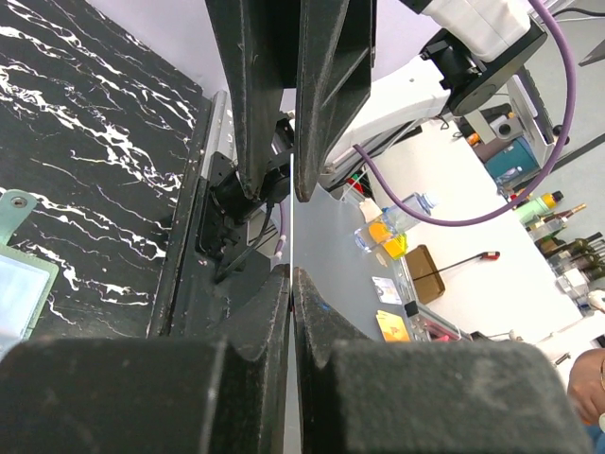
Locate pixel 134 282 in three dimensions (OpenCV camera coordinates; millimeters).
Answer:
(-155, 50, 355)

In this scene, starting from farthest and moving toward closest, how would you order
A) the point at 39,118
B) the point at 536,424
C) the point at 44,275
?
the point at 39,118 > the point at 44,275 > the point at 536,424

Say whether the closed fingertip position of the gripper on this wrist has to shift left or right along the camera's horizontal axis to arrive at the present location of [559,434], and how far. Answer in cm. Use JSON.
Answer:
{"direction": "right", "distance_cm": 2.3}

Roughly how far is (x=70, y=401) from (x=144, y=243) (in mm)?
384

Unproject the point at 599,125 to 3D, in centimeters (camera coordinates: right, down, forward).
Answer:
(195.4, -67.2, 235.0)

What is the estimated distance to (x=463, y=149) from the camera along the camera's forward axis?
2839 millimetres

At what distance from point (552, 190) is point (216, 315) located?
2687 millimetres

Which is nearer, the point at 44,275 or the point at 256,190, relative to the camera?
the point at 256,190

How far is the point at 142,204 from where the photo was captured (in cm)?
41.3

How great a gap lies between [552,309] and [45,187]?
237.9cm

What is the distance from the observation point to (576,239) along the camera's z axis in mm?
2143

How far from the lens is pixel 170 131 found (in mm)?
521

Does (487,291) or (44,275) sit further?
(487,291)

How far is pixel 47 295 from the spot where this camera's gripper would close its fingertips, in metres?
0.24

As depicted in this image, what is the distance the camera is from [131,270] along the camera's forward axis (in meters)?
0.36

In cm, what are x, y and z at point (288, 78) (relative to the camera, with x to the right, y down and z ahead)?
(-0.4, -8.2, 19.9)

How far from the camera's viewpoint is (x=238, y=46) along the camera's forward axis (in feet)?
0.48

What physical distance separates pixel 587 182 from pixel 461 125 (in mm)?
1023

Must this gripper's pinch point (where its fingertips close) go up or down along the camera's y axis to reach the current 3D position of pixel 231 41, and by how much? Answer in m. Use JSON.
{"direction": "up", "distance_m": 0.094}

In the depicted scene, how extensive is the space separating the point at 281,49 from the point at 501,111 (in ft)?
2.66

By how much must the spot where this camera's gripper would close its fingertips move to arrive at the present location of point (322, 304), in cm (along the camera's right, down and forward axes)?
(0.9, 0.2, -4.9)

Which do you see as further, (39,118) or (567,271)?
(567,271)

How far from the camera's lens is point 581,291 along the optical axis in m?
1.93

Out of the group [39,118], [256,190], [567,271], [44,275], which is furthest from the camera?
[567,271]

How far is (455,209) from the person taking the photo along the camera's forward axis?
265.0cm

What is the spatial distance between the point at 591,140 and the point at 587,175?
0.25 metres

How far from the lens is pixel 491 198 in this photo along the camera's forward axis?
2518mm
